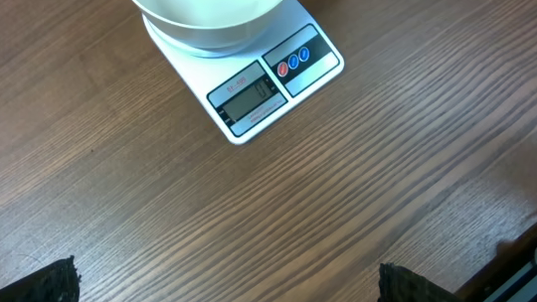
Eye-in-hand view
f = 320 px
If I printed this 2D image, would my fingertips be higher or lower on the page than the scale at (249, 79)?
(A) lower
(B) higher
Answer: (A) lower
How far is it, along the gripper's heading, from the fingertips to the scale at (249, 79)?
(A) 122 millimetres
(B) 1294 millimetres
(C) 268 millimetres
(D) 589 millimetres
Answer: (C) 268 millimetres
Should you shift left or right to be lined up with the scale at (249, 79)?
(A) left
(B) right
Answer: (B) right
